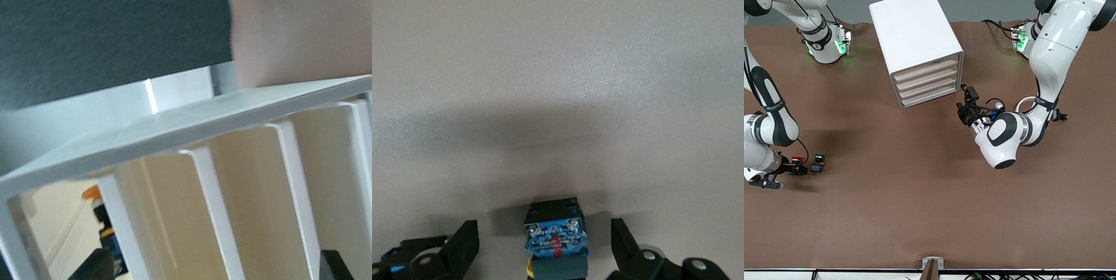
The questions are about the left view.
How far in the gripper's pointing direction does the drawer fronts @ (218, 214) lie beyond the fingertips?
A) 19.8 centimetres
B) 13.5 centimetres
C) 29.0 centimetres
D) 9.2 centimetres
D) 9.2 centimetres
